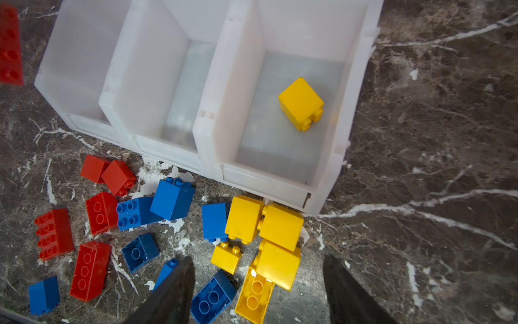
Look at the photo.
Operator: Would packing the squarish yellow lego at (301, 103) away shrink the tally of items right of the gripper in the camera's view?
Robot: yes
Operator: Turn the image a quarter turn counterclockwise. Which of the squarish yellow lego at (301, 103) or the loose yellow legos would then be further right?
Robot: the loose yellow legos
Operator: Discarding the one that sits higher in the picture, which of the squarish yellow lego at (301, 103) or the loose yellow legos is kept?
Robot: the loose yellow legos
